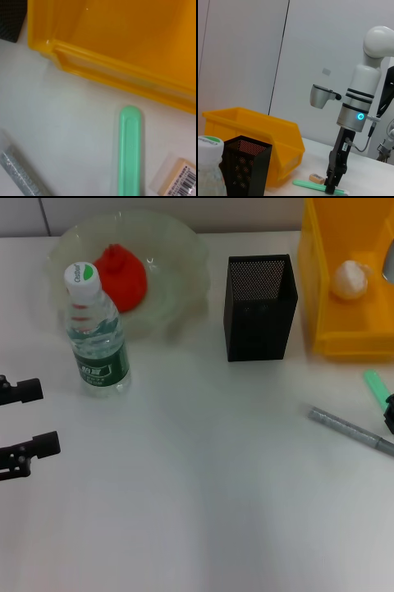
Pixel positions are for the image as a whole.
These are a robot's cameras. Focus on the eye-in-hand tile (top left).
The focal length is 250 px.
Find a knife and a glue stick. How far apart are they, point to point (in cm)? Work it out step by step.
Knife: pixel (130, 150), depth ≈ 18.9 cm
Glue stick: pixel (20, 173), depth ≈ 18.7 cm
Gap in the image plane ≈ 8.4 cm
Depth gap = 18.9 - 18.7 = 0.2 cm
Distance = √(gap in the image plane² + depth gap²) = √(8.4² + 0.2²) = 8.4 cm
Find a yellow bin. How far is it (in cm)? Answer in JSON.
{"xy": [105, 67], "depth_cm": 14.6}
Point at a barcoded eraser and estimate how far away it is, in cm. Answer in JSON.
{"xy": [179, 181], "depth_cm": 18.5}
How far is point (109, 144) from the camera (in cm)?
19.2
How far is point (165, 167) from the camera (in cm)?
18.9
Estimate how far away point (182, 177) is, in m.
0.186
